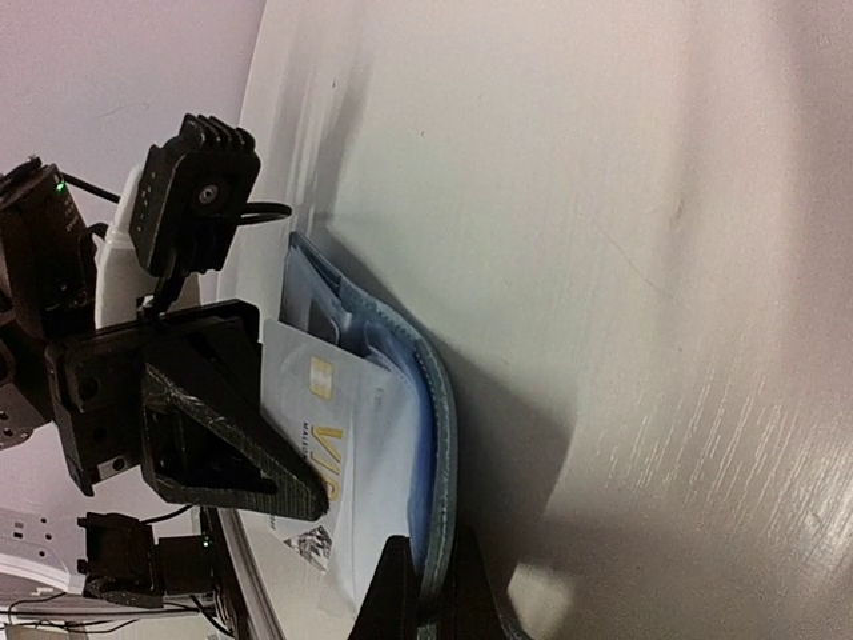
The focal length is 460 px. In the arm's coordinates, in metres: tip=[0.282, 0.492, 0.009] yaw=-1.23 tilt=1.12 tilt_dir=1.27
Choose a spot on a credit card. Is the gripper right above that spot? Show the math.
Credit card: at (317, 434)
Spot straight below the gripper: (458, 543)
Error right in the image: about -0.045 m
Error up in the image: about 0.023 m
Image right, in the arm's axes = (cos(yaw), sin(yaw)) = (cos(-1.23), sin(-1.23)) = (0.334, -0.942)
Image up, in the arm's axes = (-sin(yaw), cos(yaw)) = (0.942, 0.334)
Move = error right * image right + error up * image up = -0.045 * (0.334, -0.942) + 0.023 * (0.942, 0.334) = (0.007, 0.050) m
Target = tip + move = (0.282, 0.492) + (0.007, 0.050) = (0.289, 0.542) m
Length of the move = sqrt(0.007^2 + 0.050^2) = 0.050 m
Lined up (within 0.02 m)? 0.050 >= 0.02, so no
